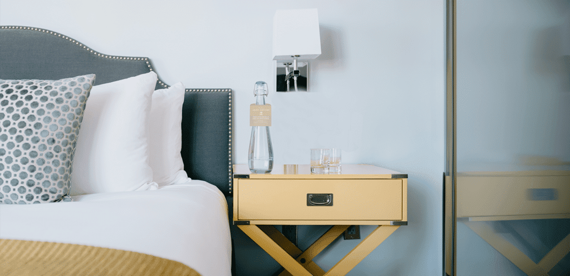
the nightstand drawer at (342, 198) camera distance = 1.38 metres.
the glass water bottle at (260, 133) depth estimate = 1.42 metres.
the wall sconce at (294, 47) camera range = 1.58 metres.
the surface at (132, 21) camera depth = 1.73 metres.
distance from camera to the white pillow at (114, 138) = 1.28 metres.
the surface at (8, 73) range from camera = 1.59 metres.
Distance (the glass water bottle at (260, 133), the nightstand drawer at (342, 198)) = 0.37 metres.
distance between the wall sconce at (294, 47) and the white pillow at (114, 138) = 0.75 metres.
